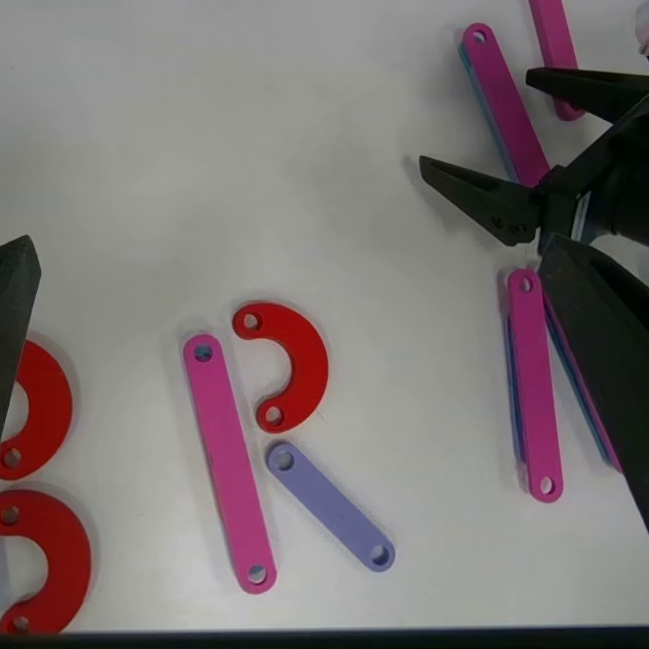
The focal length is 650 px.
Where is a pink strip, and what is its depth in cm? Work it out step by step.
Position in the image: (204, 355)
Endpoints: (198, 335), (260, 592)
Size in the image = sqrt((260 - 198)^2 + (592 - 335)^2) = 264 px
Real size ≈ 13.2 cm
Depth = focal length * real size / size in the image = 650 * 13.2 / 264 = 32.5 cm
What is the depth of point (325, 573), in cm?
33.4
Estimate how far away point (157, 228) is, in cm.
34.5
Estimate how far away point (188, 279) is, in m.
0.344
